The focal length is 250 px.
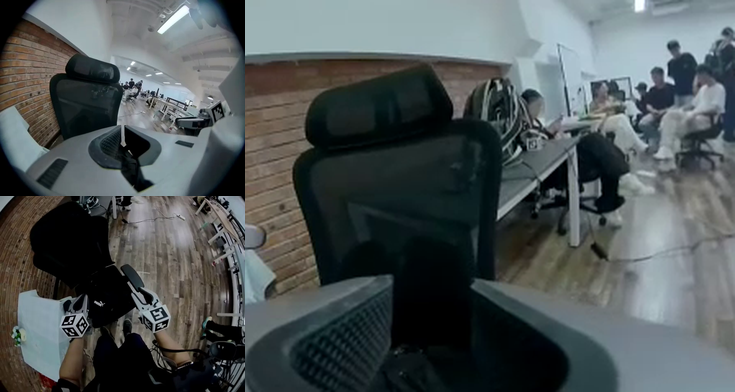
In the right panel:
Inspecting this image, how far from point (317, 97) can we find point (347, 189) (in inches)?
9.16

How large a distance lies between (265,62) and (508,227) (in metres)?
1.999

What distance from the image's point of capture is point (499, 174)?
0.514 meters

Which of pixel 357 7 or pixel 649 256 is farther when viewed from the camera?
pixel 649 256

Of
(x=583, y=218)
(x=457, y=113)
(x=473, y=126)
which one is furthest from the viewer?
(x=583, y=218)

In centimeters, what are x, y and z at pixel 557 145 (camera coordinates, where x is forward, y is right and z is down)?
(143.8, 39.7, -28.8)

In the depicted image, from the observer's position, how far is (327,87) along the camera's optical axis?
3.023ft

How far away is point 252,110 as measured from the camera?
25.68 inches

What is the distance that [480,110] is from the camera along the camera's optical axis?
42.44 inches

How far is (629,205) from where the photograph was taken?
2.172 meters

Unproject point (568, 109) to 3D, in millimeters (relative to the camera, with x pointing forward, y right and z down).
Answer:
(3057, 1032, -1074)

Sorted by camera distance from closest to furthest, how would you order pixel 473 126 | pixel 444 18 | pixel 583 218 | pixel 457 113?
pixel 473 126 < pixel 444 18 < pixel 457 113 < pixel 583 218

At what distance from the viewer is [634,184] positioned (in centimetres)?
157.2

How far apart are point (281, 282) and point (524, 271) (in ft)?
4.378

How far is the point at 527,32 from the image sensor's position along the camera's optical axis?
199.5cm

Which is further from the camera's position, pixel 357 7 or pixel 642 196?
pixel 642 196

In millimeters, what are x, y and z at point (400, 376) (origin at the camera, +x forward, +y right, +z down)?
(456, -172, 397)

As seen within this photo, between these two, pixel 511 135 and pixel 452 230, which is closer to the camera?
pixel 452 230

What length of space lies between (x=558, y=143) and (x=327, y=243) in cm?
131.1

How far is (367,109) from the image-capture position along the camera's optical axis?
47.0cm

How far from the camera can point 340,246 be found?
0.514m

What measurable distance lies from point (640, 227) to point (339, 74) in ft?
7.319

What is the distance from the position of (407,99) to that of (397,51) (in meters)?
0.903
